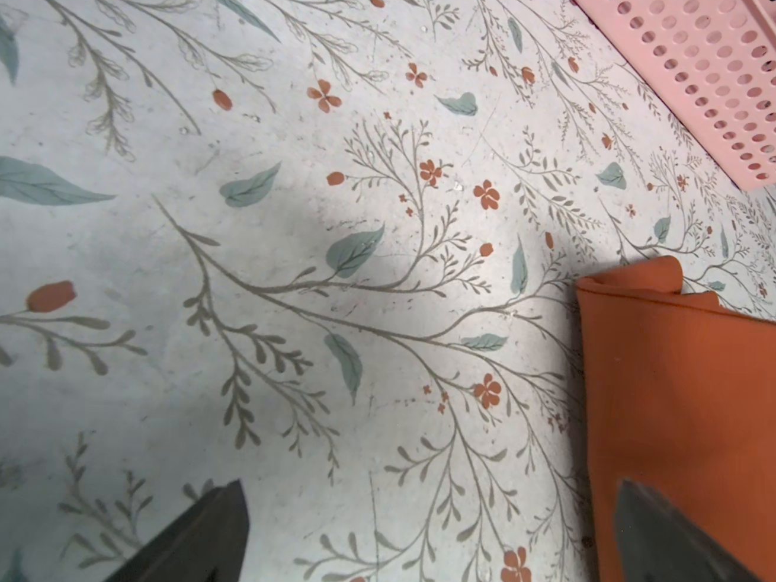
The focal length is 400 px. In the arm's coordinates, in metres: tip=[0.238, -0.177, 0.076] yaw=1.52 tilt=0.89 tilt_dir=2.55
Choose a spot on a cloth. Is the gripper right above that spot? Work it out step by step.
Cloth: at (692, 380)
Spot straight below the gripper: (332, 467)
Offset right in the image ≈ 0.145 m
Offset up in the image ≈ 0.030 m
Image right, in the arm's axes = (cos(yaw), sin(yaw)) = (cos(1.52), sin(1.52)) = (0.051, 0.999)
Image up, in the arm's axes = (-sin(yaw), cos(yaw)) = (-0.999, 0.051)
Move = offset right · image right + offset up · image up = 0.145 · (0.051, 0.999) + 0.030 · (-0.999, 0.051) = (-0.023, 0.146) m
Goal = tip + move = (0.238, -0.177) + (-0.023, 0.146) = (0.215, -0.031) m
Distance to move = √((-0.023)² + 0.146²) = 0.148 m
Lined up (within 0.02 m)? 0.148 ≥ 0.02, so no
